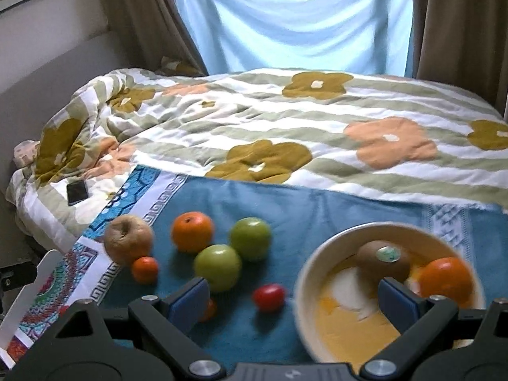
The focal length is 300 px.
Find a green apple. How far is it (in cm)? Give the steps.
Location: (217, 263)
Edge pixels: (204, 249), (234, 284)
Apparent size = √((234 − 204)² + (284 − 249)²) = 46 px
Actual size ≈ 5.2 cm
Depth = focal length × actual size ÷ apparent size = 300 × 5.2 ÷ 46 = 33.9 cm
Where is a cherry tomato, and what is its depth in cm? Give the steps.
Location: (268, 297)
Edge pixels: (256, 305), (285, 290)
Apparent size = √((285 − 256)² + (305 − 290)²) = 33 px
Actual size ≈ 3.5 cm
Depth = focal length × actual size ÷ apparent size = 300 × 3.5 ÷ 33 = 31.8 cm
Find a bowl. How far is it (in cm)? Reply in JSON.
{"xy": [411, 238], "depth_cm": 33.5}
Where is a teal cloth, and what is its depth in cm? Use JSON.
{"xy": [302, 216], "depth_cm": 41.1}
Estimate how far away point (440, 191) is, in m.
0.68
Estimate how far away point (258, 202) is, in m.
0.44
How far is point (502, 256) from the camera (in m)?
0.32
